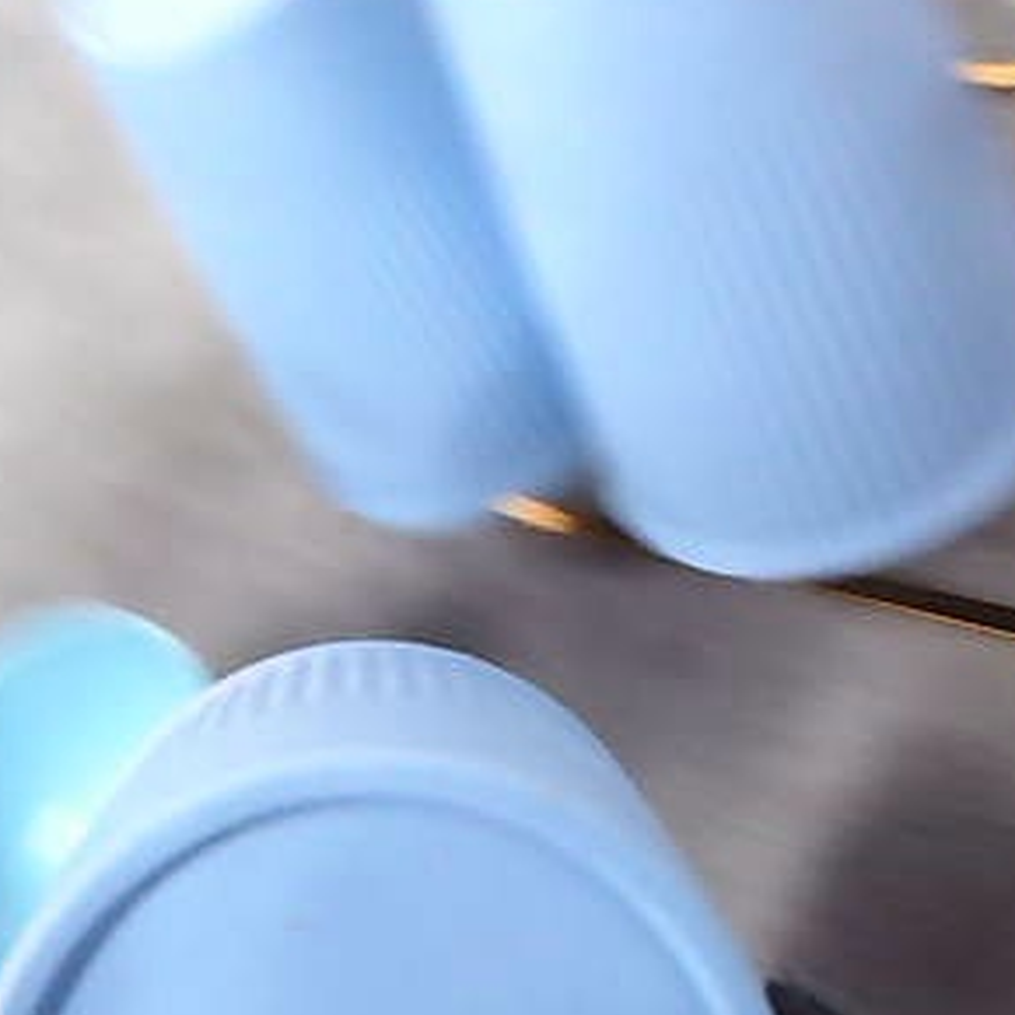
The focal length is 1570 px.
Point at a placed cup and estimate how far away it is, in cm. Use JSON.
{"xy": [817, 309], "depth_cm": 22.5}
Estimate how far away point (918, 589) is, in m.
0.294
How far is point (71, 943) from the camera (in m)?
0.099
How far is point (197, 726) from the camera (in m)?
0.118
